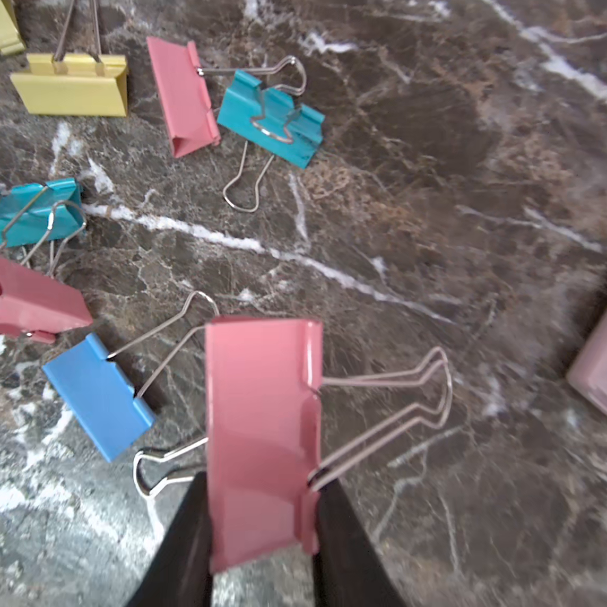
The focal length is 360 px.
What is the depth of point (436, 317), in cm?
18.8
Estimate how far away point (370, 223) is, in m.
0.191
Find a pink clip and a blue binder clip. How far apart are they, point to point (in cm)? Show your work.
Pink clip: at (192, 128), depth ~ 17.8 cm
Blue binder clip: at (23, 223), depth ~ 16.8 cm
Offset across the image ~ 9.1 cm
Depth offset = 17.8 - 16.8 = 1.0 cm
Distance = sqrt(offset across the image**2 + depth offset**2) = sqrt(9.1**2 + 1.0**2) = 9.2 cm
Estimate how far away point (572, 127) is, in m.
0.201
